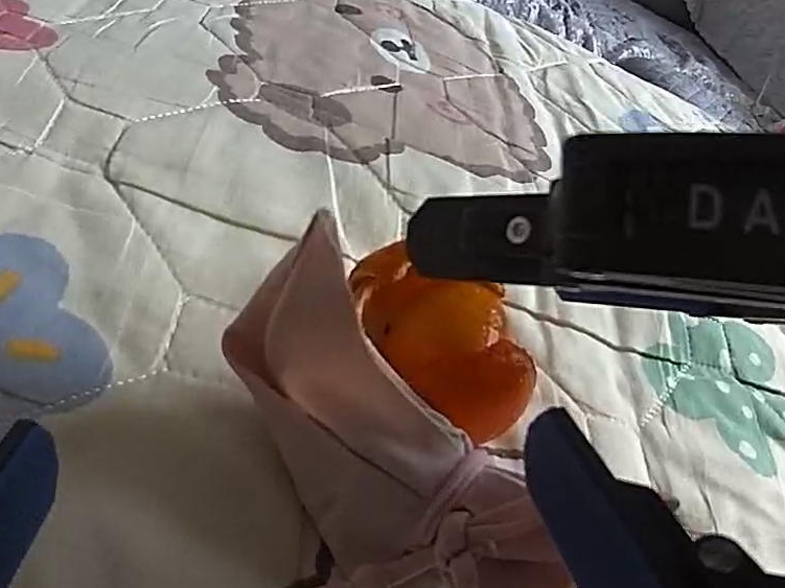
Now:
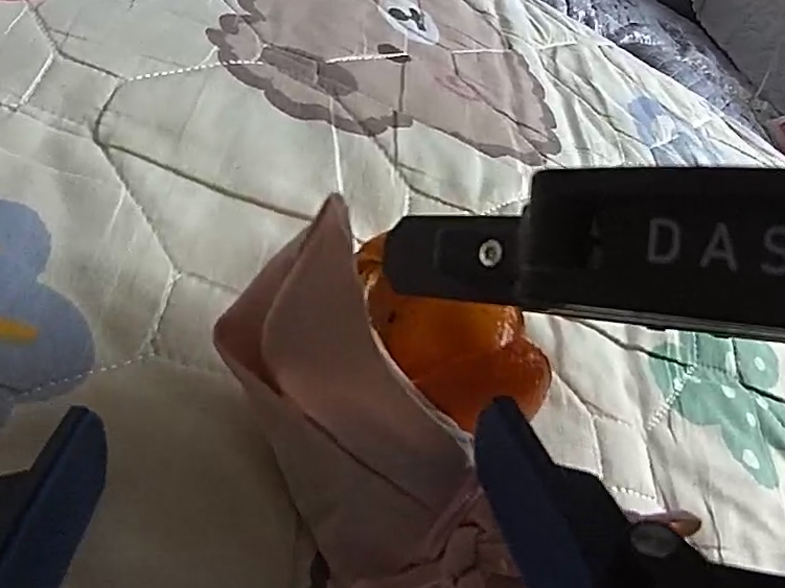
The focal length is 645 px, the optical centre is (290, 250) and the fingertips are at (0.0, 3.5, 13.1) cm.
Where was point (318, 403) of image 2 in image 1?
[320, 404]
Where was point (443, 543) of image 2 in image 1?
[435, 528]
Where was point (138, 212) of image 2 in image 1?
[148, 242]
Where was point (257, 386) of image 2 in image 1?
[264, 391]
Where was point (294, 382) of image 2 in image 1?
[296, 387]
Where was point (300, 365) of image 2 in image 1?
[301, 370]
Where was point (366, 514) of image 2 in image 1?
[366, 505]
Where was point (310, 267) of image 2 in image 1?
[303, 280]
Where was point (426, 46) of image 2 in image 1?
[418, 75]
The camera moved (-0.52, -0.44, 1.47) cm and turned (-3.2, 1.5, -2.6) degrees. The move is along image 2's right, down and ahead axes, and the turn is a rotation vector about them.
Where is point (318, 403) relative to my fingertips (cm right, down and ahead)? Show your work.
Match in image 1: (320, 404)
Lens distortion: small
With the camera's turn undone = (320, 404) rotated by (3.2, -1.5, 2.6) degrees = (297, 367)
Shift in y = 367 - 403 = -36 px
Pixels from centre = 367 - 250 = 117 px
Depth = (focal length · move down - pixels from centre · move ahead) / shift = (645 · (-0.44) - 117 · 1.47) / (-36) = (-283.8 - 171.99) / (-36) = -455.79 / (-36) = 12.7 cm
Right of the camera = (x - centre x) · depth / focal length = (318 - 290) · 12.7 / 645 = 0.6 cm
Down from the camera = (y - centre y) · depth / focal length = (403 - 250) · 12.7 / 645 = 3.0 cm
From the fingertips = (right, down, depth) - fingertips = (0.6, 3.0, 12.7) - (0.0, 3.5, 13.1) = (0.6, -0.5, -0.4) cm
Between the fingers? yes
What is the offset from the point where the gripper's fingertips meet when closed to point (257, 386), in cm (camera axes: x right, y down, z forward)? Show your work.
Match in image 1: (264, 391)
Lens distortion: small
With the camera's turn undone = (264, 391) rotated by (3.2, -1.5, 2.6) degrees = (242, 352)
Shift in y = 352 - 386 = -34 px
Pixels from centre = 352 - 250 = 102 px
Depth = (focal length · move down - pixels from centre · move ahead) / shift = (645 · (-0.44) - 102 · 1.47) / (-34) = (-283.8 - 149.94) / (-34) = -433.74 / (-34) = 12.8 cm
Right of the camera = (x - centre x) · depth / focal length = (257 - 290) · 12.8 / 645 = -0.7 cm
Down from the camera = (y - centre y) · depth / focal length = (386 - 250) · 12.8 / 645 = 2.7 cm
From the fingertips = (right, down, depth) - fingertips = (-0.7, 2.7, 12.8) - (0.0, 3.5, 13.1) = (-0.7, -0.8, -0.3) cm
Between the fingers? yes
